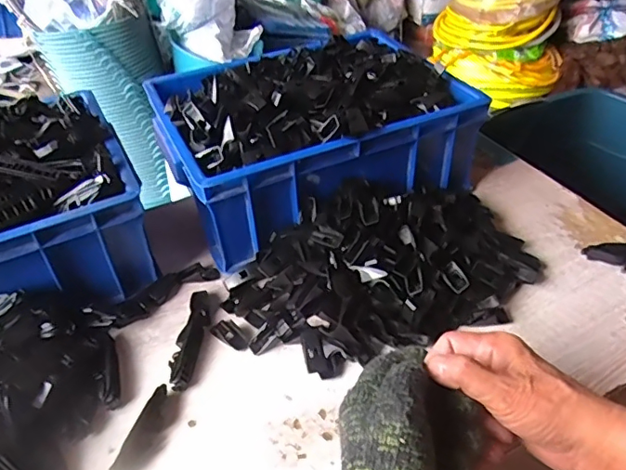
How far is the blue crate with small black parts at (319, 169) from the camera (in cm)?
65.2
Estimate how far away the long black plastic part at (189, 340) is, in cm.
50.1
